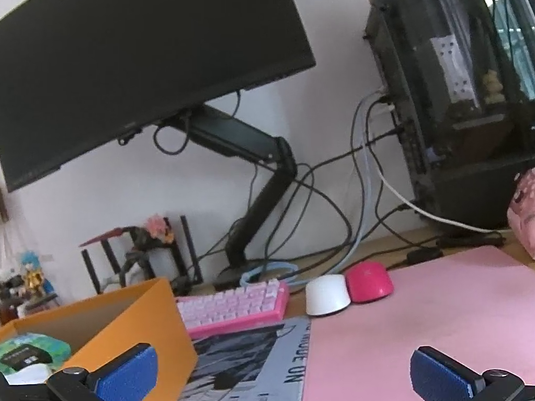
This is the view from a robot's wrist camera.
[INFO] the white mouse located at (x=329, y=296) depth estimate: 49.9 cm
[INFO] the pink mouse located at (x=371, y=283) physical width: 5.7 cm
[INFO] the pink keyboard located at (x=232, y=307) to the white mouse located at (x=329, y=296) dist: 14.7 cm
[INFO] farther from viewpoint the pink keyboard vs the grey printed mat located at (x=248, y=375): the pink keyboard
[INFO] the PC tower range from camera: 55.7 cm
